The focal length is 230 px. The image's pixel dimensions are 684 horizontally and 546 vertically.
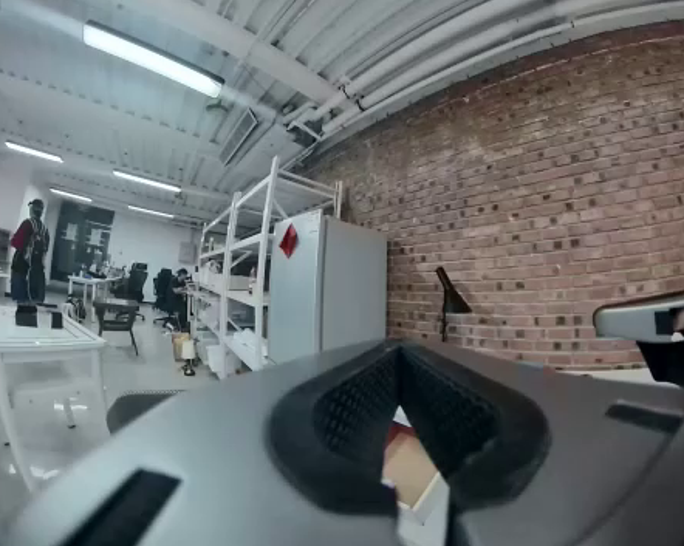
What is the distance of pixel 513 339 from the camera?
93.1cm

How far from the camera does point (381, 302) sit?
56.19 inches

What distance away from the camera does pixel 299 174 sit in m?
2.62

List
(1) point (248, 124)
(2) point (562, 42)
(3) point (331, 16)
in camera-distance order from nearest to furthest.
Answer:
(2) point (562, 42) → (3) point (331, 16) → (1) point (248, 124)

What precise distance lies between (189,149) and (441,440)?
3.76 metres

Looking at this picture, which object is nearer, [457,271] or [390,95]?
[457,271]

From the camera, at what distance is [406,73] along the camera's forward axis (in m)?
1.13

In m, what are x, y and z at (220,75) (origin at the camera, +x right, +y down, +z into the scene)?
(-1.198, -1.667, 1.589)

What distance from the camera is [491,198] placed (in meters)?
1.01

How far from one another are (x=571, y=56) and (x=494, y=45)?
48.5 centimetres

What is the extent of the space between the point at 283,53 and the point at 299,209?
139.5cm

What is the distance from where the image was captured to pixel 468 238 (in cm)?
111.9

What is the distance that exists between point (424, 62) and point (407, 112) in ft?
1.45

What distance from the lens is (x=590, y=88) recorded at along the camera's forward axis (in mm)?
514

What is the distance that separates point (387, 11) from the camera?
0.94 metres

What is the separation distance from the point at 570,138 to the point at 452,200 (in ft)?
2.39

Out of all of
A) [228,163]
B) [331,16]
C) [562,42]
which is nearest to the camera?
[562,42]

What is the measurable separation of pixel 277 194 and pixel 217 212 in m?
3.74

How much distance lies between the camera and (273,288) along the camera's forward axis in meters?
1.44

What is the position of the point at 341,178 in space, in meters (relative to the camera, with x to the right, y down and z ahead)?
(-0.029, -0.844, 2.003)

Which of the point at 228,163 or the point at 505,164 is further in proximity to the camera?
the point at 228,163

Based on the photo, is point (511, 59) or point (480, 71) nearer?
point (511, 59)

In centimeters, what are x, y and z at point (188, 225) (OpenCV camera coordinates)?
(-331.4, -88.7, 469.0)
